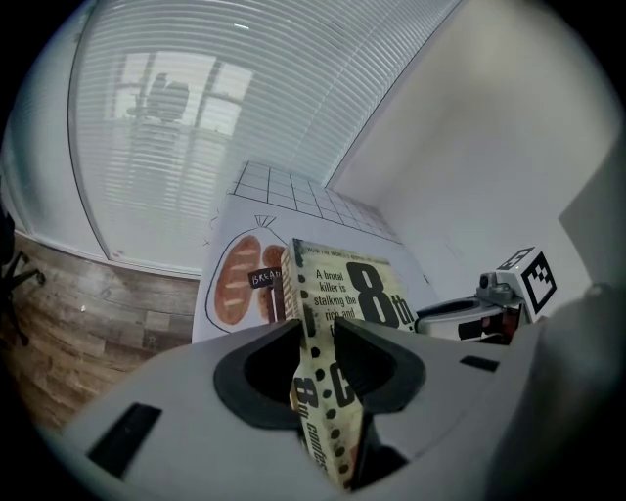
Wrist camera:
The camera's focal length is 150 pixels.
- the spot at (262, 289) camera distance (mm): 167
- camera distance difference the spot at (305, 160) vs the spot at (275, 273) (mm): 256
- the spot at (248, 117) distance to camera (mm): 307
